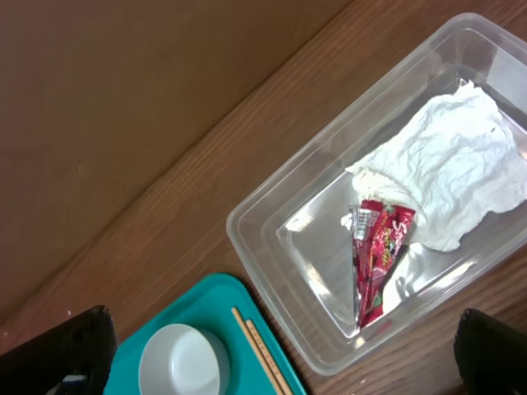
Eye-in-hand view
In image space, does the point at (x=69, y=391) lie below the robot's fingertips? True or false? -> True.
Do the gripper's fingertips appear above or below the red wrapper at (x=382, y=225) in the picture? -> The gripper's fingertips appear below the red wrapper at (x=382, y=225) in the picture.
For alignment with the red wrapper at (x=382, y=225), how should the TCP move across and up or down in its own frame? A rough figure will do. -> Move the gripper 10 cm to the right and 11 cm down.
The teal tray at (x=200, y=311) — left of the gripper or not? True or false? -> true
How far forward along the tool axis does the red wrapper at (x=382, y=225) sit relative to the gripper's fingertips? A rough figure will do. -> Around 25 cm to go.
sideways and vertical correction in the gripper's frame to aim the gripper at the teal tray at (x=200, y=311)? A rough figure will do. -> Aligning the claw with the teal tray at (x=200, y=311) in the end effector's frame takes 12 cm to the left and 28 cm down.
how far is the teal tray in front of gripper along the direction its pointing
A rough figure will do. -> Still 31 cm.
